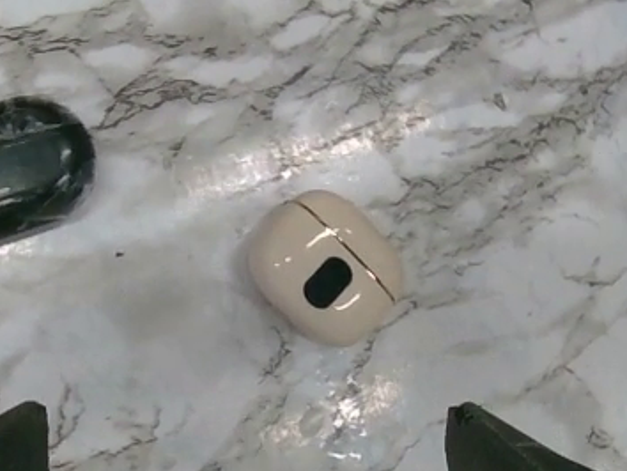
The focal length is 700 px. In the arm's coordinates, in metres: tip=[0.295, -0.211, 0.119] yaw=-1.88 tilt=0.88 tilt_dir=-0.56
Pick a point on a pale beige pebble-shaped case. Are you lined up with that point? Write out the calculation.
Pale beige pebble-shaped case: pixel (326, 268)
Going straight down, the gripper lands at: (175, 375)
Offset right in the image ≈ 0.048 m
Offset up in the image ≈ 0.038 m
Image right, in the arm's axes = (cos(yaw), sin(yaw)) = (cos(-1.88), sin(-1.88)) = (-0.304, -0.953)
Image up, in the arm's axes = (-sin(yaw), cos(yaw)) = (0.953, -0.304)
Move = offset right × image right + offset up × image up = 0.048 × (-0.304, -0.953) + 0.038 × (0.953, -0.304) = (0.022, -0.057) m
New position = tip + move = (0.295, -0.211) + (0.022, -0.057) = (0.317, -0.268) m
Distance to move = √(0.022² + (-0.057)²) = 0.061 m
Lined up (within 0.02 m)? 0.061 ≥ 0.02, so no
